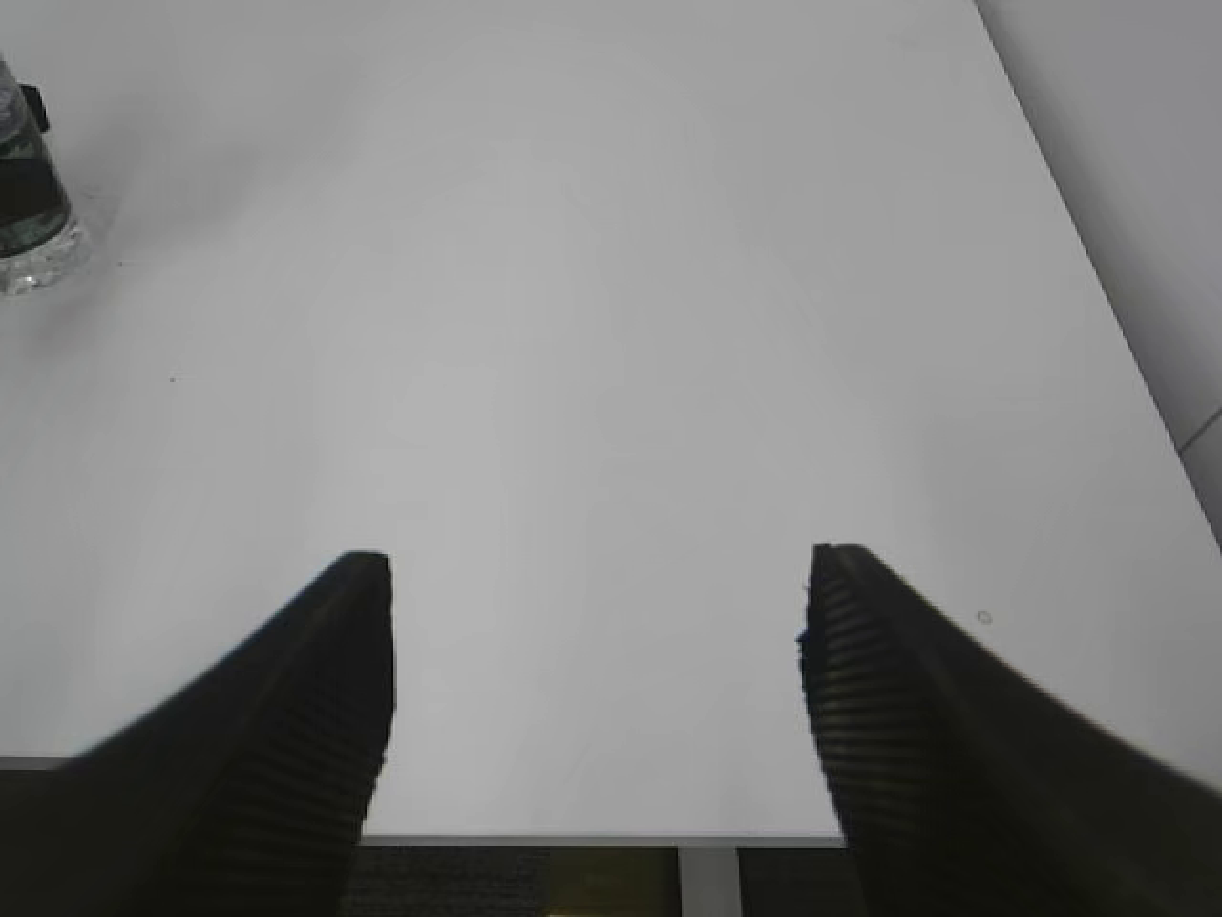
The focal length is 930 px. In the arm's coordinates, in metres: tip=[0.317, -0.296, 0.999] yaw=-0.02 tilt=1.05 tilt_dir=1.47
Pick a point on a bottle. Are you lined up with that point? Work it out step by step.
Bottle: pixel (29, 201)
Spot straight below the gripper: (496, 914)
Gap right in the picture ≈ -0.222 m
Gap up in the picture ≈ 0.280 m
Picture right, in the arm's axes = (cos(yaw), sin(yaw)) = (cos(-0.02), sin(-0.02)) = (1.000, -0.020)
Picture up, in the arm's axes = (-sin(yaw), cos(yaw)) = (0.020, 1.000)
Move = gap right × picture right + gap up × picture up = -0.222 × (1.000, -0.020) + 0.280 × (0.020, 1.000) = (-0.216, 0.284) m
New position = tip + move = (0.317, -0.296) + (-0.216, 0.284) = (0.101, -0.012) m
Length of the move = √((-0.216)² + 0.284²) = 0.357 m
Lined up (within 0.02 m)? 0.357 ≥ 0.02, so no
